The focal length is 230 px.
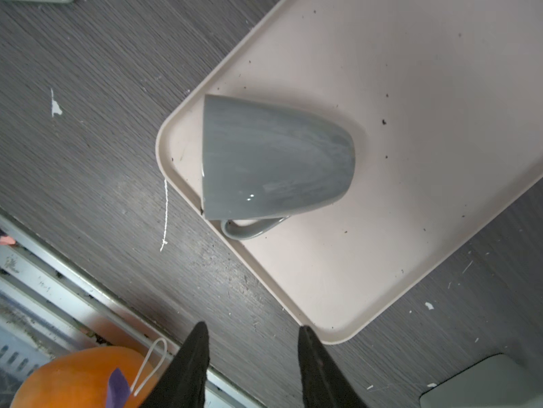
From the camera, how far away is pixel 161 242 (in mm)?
213

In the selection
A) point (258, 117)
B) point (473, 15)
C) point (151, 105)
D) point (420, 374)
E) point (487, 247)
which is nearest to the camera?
point (258, 117)

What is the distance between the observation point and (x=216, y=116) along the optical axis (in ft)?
0.43

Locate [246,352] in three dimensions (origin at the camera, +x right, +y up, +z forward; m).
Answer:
(-0.028, -0.153, 0.249)

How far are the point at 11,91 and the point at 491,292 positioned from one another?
0.51 m

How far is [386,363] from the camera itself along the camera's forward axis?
0.28 m

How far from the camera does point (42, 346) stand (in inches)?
8.19

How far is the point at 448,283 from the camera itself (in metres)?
0.27

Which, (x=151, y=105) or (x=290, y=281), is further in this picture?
(x=290, y=281)

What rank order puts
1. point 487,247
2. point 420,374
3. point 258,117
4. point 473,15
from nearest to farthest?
point 258,117 → point 473,15 → point 487,247 → point 420,374

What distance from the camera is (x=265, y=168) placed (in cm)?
14.0

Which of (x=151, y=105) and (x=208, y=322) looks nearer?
(x=151, y=105)

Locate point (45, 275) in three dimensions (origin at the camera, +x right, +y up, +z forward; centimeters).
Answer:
(-21.5, -6.4, 20.0)

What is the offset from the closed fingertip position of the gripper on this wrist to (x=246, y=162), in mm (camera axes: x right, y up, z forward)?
(-7, 74, 39)

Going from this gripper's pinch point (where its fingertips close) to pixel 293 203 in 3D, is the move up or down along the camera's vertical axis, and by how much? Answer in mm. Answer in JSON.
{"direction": "up", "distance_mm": 51}

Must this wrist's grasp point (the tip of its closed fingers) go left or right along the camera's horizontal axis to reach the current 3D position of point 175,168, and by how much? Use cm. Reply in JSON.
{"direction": "left", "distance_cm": 7.9}

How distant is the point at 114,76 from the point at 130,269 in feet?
0.54

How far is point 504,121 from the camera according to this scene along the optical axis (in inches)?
9.45

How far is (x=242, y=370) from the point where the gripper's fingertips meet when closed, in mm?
202

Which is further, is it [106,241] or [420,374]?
[420,374]

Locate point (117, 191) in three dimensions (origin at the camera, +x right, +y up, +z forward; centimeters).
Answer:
(-14.2, 1.1, 19.8)

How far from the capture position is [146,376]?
6.98 inches

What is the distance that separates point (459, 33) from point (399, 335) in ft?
0.95

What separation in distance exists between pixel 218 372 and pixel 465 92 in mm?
364

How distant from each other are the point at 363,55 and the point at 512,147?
176 mm

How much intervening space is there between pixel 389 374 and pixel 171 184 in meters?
0.32

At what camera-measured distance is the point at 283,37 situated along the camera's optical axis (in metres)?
0.19
